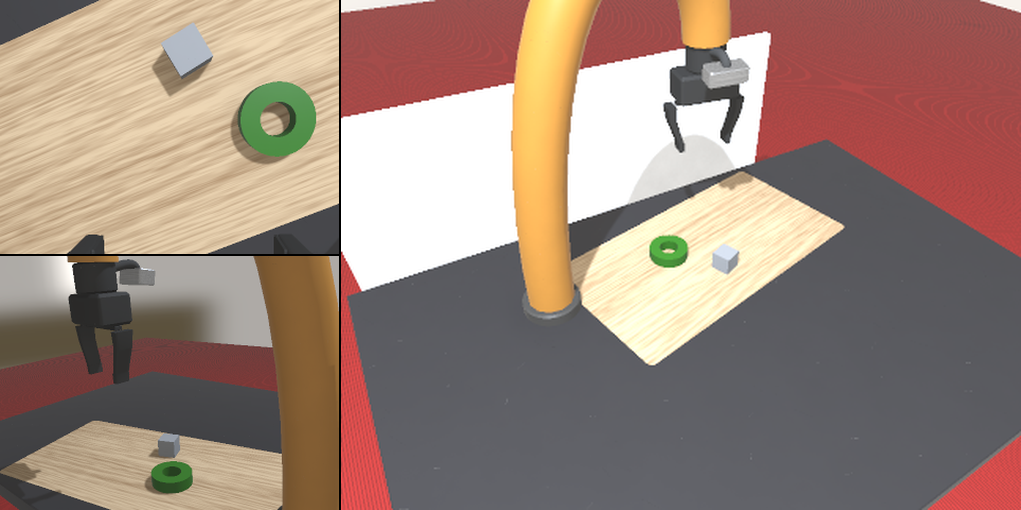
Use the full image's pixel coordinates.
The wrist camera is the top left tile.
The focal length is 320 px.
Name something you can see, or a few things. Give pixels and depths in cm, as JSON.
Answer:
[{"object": "block", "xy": [187, 50], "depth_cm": 27.5}]

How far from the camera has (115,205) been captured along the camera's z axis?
320 mm

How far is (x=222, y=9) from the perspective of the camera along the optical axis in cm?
30.3

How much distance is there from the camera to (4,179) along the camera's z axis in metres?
0.326

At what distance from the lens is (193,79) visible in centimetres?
30.8

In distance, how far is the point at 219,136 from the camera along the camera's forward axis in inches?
12.19

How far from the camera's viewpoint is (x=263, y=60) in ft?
0.993

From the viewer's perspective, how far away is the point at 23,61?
0.318 m

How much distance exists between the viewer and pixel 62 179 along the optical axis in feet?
1.058
